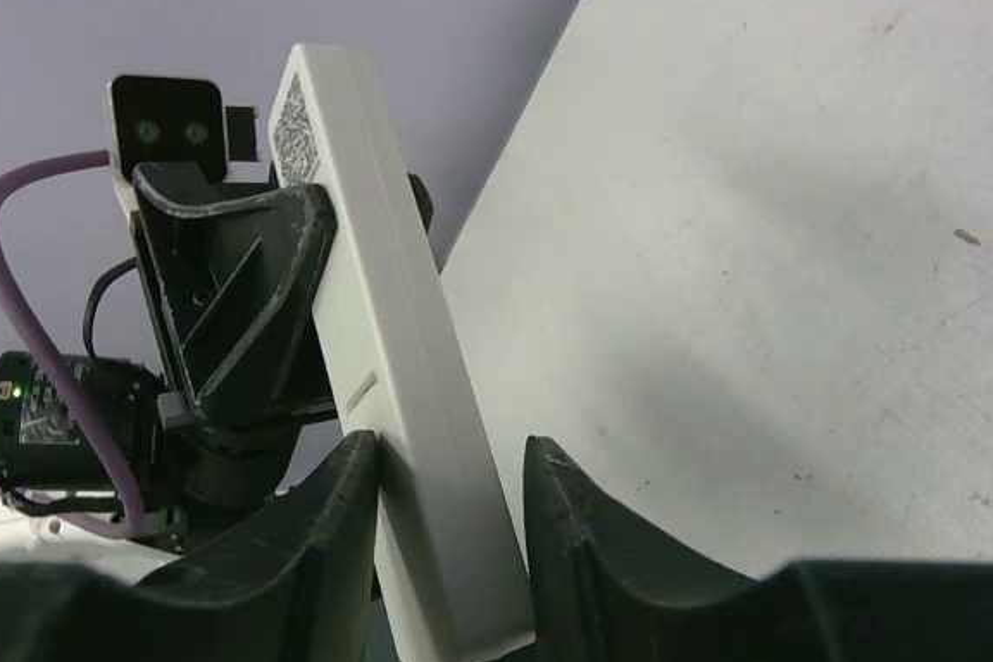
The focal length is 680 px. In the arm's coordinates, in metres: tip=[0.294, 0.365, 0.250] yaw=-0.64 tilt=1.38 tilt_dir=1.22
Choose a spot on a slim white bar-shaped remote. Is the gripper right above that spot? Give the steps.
Slim white bar-shaped remote: pixel (454, 578)
Spot straight below the gripper: (946, 530)
Gap right in the image ≈ 0.011 m (as if seen from straight overhead; perspective puts the point's pixel left of the landing spot)
Gap up in the image ≈ -0.028 m
Image right, in the arm's axes = (cos(yaw), sin(yaw)) = (cos(-0.64), sin(-0.64)) = (0.802, -0.597)
Image up, in the arm's axes = (-sin(yaw), cos(yaw)) = (0.597, 0.802)
Move = gap right * image right + gap up * image up = 0.011 * (0.802, -0.597) + (-0.028) * (0.597, 0.802) = (-0.008, -0.029) m
Goal = tip + move = (0.294, 0.365) + (-0.008, -0.029) = (0.286, 0.336) m
Distance to move = sqrt((-0.008)^2 + (-0.029)^2) = 0.030 m
Lined up (within 0.02 m)? 0.030 >= 0.02, so no
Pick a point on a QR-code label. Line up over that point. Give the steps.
QR-code label: pixel (295, 147)
Spot straight below the gripper: (946, 530)
Gap right in the image ≈ -0.019 m
Gap up in the image ≈ 0.077 m
Image right, in the arm's axes = (cos(yaw), sin(yaw)) = (cos(-0.64), sin(-0.64)) = (0.802, -0.597)
Image up, in the arm's axes = (-sin(yaw), cos(yaw)) = (0.597, 0.802)
Move = gap right * image right + gap up * image up = -0.019 * (0.802, -0.597) + 0.077 * (0.597, 0.802) = (0.031, 0.073) m
Goal = tip + move = (0.294, 0.365) + (0.031, 0.073) = (0.325, 0.438) m
Distance to move = sqrt(0.031^2 + 0.073^2) = 0.079 m
Already lined up (within 0.02 m)? 0.079 >= 0.02, so no
